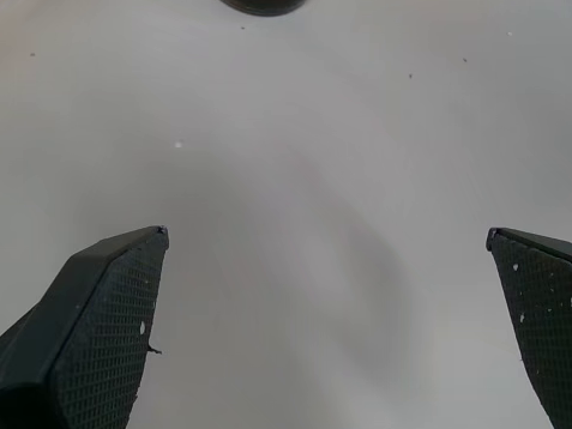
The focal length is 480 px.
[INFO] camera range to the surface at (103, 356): 7.0 centimeters
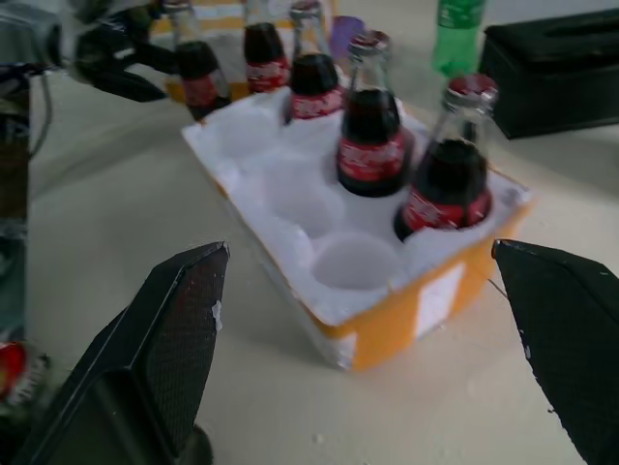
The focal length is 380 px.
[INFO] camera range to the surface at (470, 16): 51.1 centimeters
